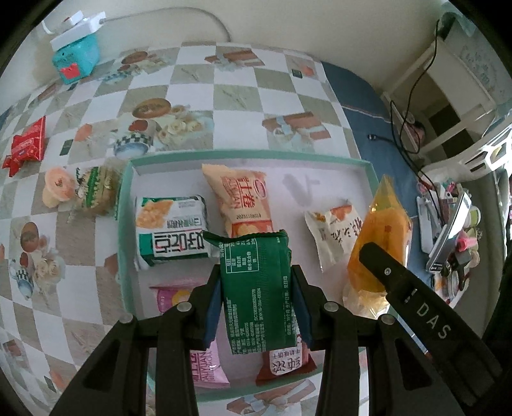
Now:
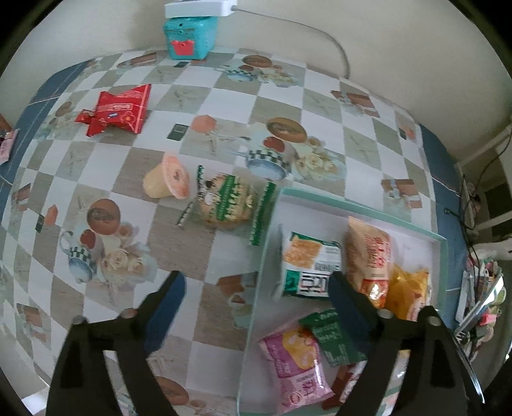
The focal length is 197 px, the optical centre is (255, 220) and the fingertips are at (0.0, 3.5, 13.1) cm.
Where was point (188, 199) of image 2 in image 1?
[73, 199]
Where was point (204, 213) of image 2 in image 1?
[80, 206]
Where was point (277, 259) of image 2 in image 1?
[134, 227]
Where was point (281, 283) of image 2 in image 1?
[137, 249]
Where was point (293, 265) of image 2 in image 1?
[145, 228]
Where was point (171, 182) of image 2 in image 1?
[54, 189]
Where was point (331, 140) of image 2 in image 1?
[198, 101]
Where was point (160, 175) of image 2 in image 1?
[45, 187]
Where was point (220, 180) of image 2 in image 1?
[88, 174]
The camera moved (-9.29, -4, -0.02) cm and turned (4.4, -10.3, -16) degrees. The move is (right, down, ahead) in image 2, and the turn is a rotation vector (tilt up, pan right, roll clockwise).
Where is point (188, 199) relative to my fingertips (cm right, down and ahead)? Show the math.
Same point in image 1: (73, 199)
Lens distortion: too large to triangulate
Depth by eye ≈ 18.6 cm
Right of the camera ≈ -6.6 cm
Down from the camera ≈ -2.0 cm
From the fingertips = (right, down, depth) − fingertips = (-6.6, -2.0, 18.6) − (0.0, 3.5, 13.1) = (-6.6, -5.5, 5.5) cm
Between the fingers? no
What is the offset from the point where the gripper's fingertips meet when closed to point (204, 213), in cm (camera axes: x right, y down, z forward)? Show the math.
Same point in image 1: (80, 206)
Lens distortion: too large to triangulate
Depth by eye ≈ 16.3 cm
Right of the camera = (x − centre x) × depth ÷ focal length = (204 − 255) × 16.3 ÷ 197 = -4.2 cm
Down from the camera = (y − centre y) × depth ÷ focal length = (213 − 220) × 16.3 ÷ 197 = -0.6 cm
From the fingertips = (right, down, depth) − fingertips = (-4.2, -0.6, 16.3) − (0.0, 3.5, 13.1) = (-4.2, -4.1, 3.2) cm
Between the fingers? no
